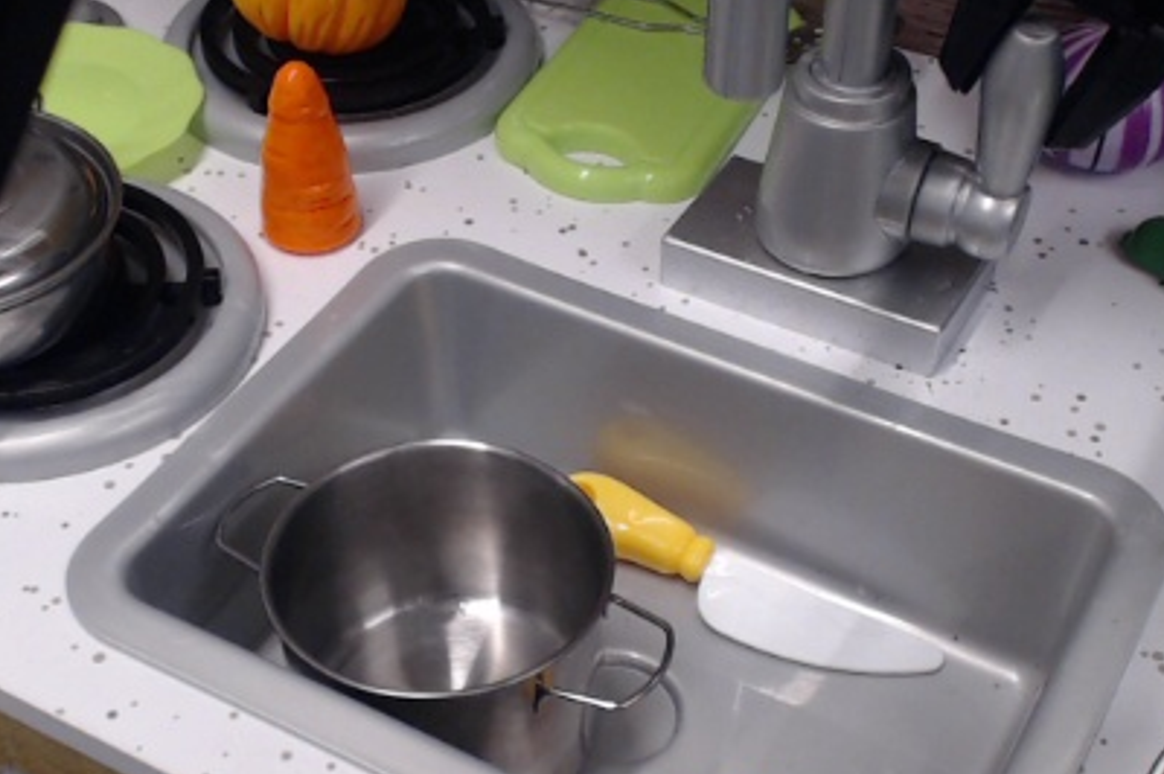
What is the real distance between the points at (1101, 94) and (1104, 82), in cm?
0.4
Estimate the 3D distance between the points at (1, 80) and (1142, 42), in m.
0.351
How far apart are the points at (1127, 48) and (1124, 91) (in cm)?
1.4
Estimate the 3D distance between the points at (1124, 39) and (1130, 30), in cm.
1.0
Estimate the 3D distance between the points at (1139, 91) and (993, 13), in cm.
4.2
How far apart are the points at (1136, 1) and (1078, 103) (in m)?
0.035
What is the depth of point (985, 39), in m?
0.468
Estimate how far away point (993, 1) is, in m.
0.457
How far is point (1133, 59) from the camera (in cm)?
45.0
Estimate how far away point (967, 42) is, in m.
0.471
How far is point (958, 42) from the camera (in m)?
0.473
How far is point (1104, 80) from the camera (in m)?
0.459
